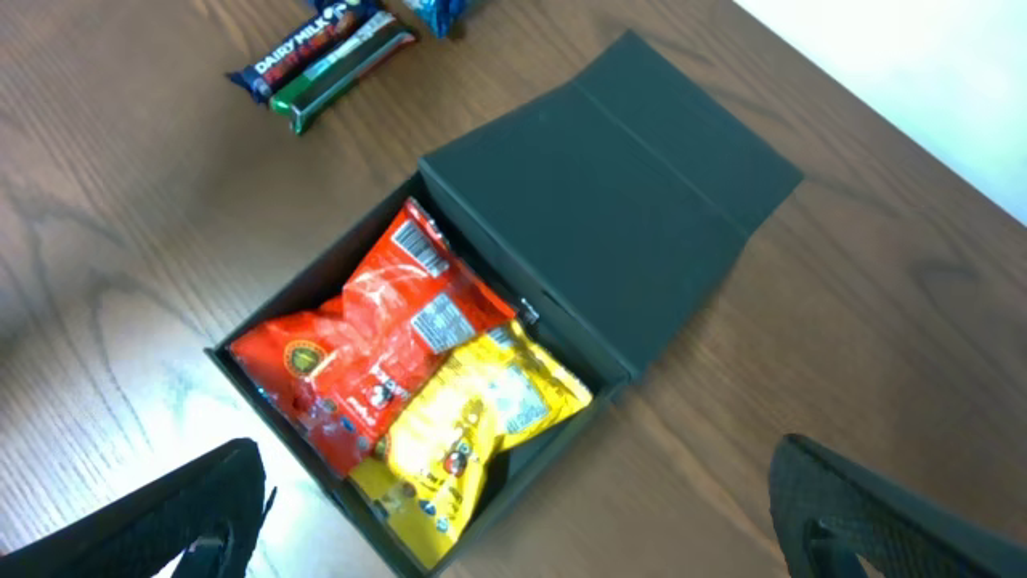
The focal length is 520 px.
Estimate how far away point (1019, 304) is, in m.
0.413
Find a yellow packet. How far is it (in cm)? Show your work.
Position in the image: (501, 394)
Edges: (386, 518), (545, 352)
Size in the image = sqrt((545 - 386)^2 + (518 - 352)^2) = 230 px
Actual size: about 15.3 cm
Depth = focal length * actual size / size in the image = 520 * 15.3 / 230 = 34.6 cm
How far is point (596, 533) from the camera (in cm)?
37.4
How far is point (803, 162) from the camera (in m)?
0.439
